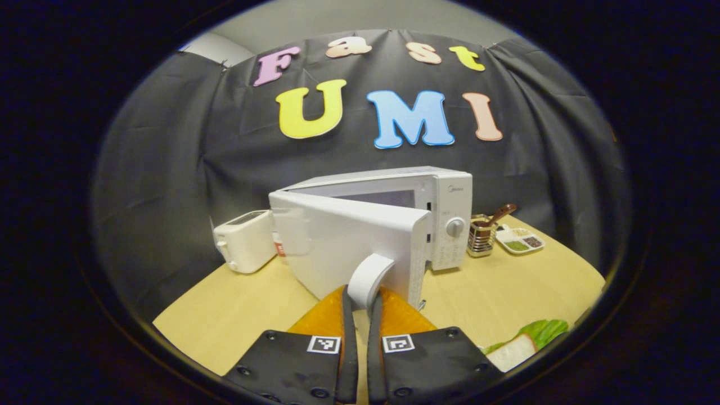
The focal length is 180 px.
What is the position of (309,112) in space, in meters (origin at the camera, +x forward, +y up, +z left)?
(0.695, 0.488, 0.228)

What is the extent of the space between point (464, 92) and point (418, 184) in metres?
0.783

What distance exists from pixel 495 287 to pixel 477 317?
11.7 cm

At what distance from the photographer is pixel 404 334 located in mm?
70

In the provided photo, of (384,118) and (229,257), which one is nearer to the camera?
(229,257)

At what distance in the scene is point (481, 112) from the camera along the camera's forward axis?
63.9 cm

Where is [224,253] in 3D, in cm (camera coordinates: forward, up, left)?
(44.2, -17.6, 43.9)

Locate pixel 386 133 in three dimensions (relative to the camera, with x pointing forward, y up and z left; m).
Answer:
(0.710, 0.355, -0.115)

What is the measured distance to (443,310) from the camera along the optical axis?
0.917 ft

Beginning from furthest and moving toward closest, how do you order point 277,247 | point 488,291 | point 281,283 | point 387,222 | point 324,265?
1. point 277,247
2. point 281,283
3. point 488,291
4. point 324,265
5. point 387,222

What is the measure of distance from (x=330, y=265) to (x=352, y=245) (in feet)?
0.225

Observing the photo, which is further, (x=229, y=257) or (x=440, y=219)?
(x=229, y=257)

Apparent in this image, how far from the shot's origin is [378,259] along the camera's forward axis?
13.4 cm

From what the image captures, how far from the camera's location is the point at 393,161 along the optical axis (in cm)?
73.6

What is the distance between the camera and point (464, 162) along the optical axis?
70.4 cm

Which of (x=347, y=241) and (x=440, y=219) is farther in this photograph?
(x=440, y=219)

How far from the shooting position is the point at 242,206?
781 millimetres

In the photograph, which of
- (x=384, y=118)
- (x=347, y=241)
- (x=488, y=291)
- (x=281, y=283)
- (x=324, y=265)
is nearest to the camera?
(x=347, y=241)

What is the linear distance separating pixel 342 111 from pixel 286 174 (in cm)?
40.7

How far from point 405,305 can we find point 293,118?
862 millimetres

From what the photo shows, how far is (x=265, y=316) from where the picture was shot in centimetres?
29.7

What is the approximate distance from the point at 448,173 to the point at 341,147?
1.673ft

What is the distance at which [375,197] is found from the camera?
15.16 inches
